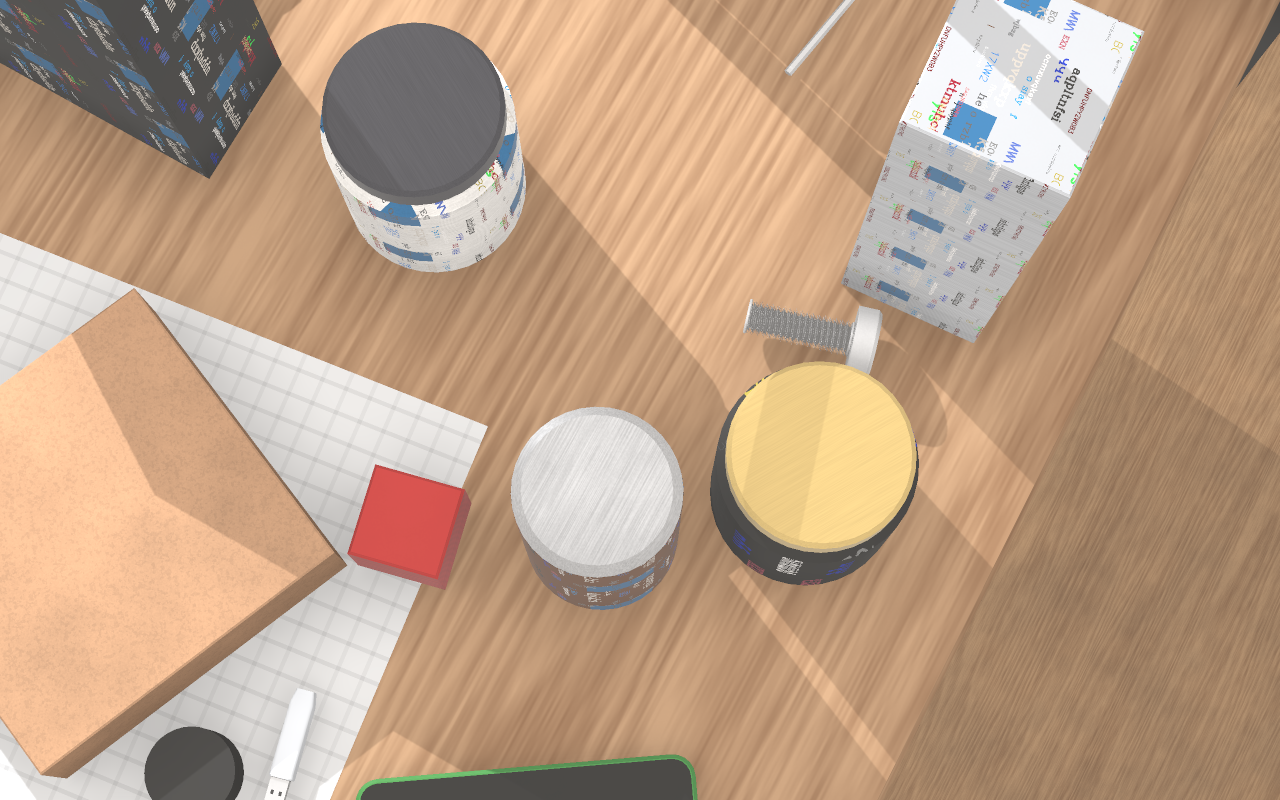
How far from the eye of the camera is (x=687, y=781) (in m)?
0.918

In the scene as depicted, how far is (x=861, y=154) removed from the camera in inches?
38.69

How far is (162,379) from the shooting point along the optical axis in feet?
3.007

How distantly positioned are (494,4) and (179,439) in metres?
0.250

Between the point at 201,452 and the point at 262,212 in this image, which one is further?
the point at 262,212

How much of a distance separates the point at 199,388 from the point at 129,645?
111 millimetres

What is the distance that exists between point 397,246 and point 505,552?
140 millimetres

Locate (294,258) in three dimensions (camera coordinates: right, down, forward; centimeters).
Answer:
(-15.4, -6.3, 97.2)

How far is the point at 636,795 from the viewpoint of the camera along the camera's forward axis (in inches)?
36.09

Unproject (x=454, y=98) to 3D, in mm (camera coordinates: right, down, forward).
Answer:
(-74, -121, 871)

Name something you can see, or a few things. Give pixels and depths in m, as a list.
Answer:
- bolt (822, 331): 0.945 m
- block (410, 527): 0.908 m

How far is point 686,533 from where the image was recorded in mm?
948

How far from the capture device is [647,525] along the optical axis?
2.707ft

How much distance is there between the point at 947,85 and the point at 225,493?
0.350 m

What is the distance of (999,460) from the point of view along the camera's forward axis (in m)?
0.954

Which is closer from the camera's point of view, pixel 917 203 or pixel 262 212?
pixel 917 203

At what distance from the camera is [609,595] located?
0.886 metres

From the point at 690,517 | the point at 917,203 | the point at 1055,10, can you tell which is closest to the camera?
the point at 1055,10
